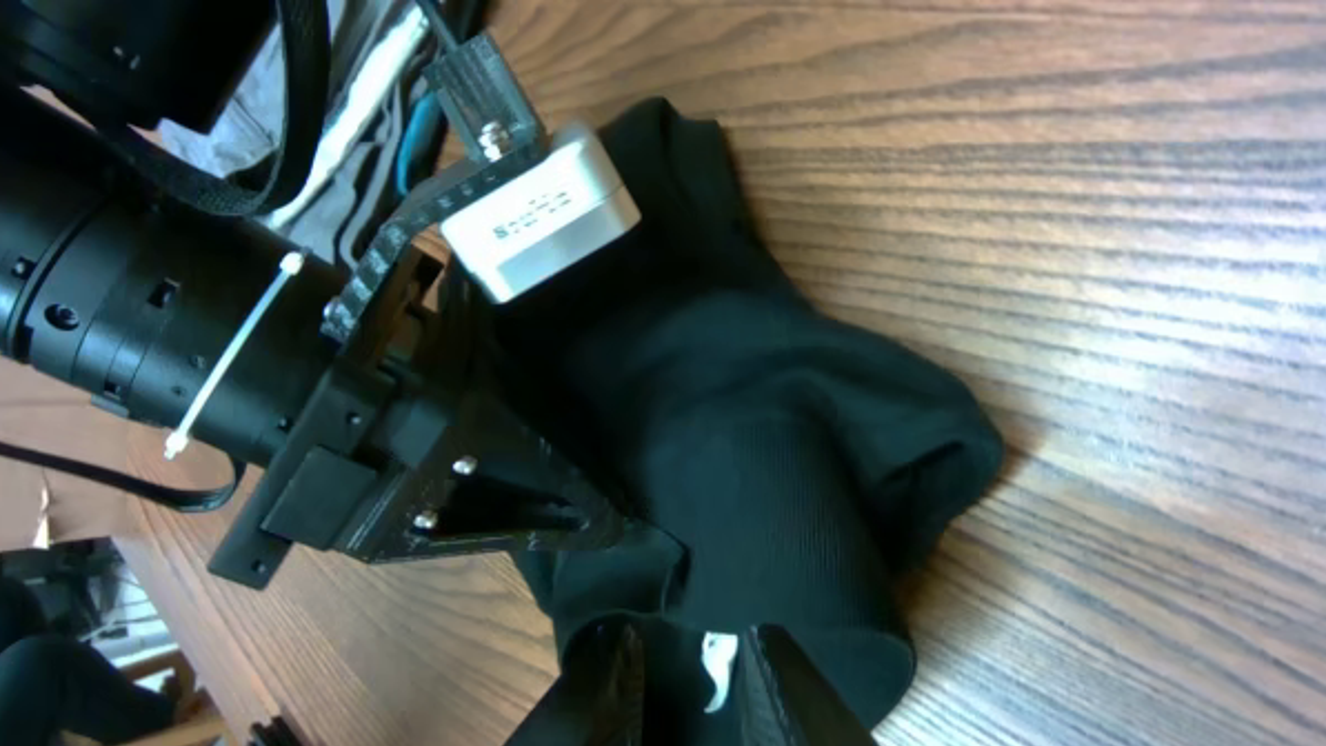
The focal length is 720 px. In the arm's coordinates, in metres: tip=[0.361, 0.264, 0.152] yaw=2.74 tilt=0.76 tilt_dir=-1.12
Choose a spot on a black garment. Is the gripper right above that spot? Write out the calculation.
Black garment: at (796, 445)
Going straight down, the gripper lands at: (988, 525)
Offset right in the picture ≈ -0.048 m
Offset up in the picture ≈ 0.025 m
Picture right, in the arm's axes = (cos(yaw), sin(yaw)) = (cos(2.74), sin(2.74)) = (-0.920, 0.391)
Picture up, in the arm's axes = (-sin(yaw), cos(yaw)) = (-0.391, -0.920)
Move = offset right × picture right + offset up × picture up = -0.048 × (-0.920, 0.391) + 0.025 × (-0.391, -0.920) = (0.034, -0.042) m
Goal = tip + move = (0.361, 0.264) + (0.034, -0.042) = (0.395, 0.222) m
Distance to move = √(0.034² + (-0.042)²) = 0.054 m
Lined up (within 0.02 m)? 0.054 ≥ 0.02, so no
